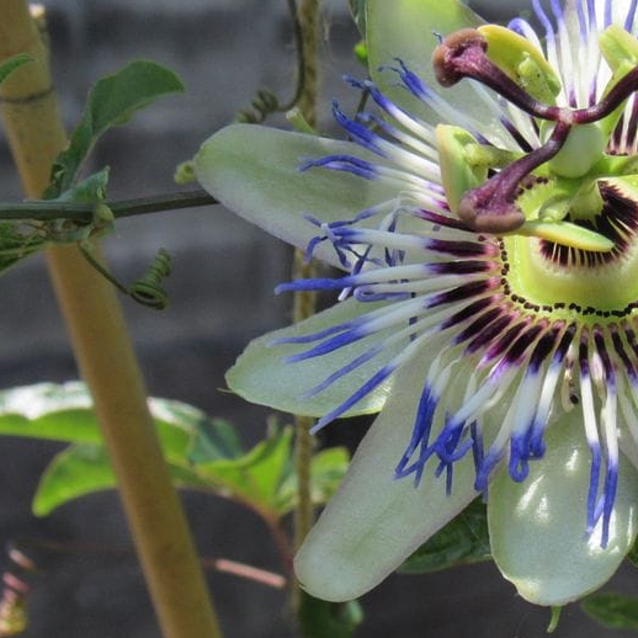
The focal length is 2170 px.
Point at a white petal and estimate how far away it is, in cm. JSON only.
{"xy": [379, 506], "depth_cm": 21.7}
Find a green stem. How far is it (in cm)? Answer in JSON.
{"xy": [81, 208], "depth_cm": 22.1}
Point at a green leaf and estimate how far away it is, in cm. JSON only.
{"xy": [60, 416], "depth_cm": 30.2}
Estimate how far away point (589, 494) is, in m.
0.215
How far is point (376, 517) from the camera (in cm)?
21.6
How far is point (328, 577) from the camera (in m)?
0.214
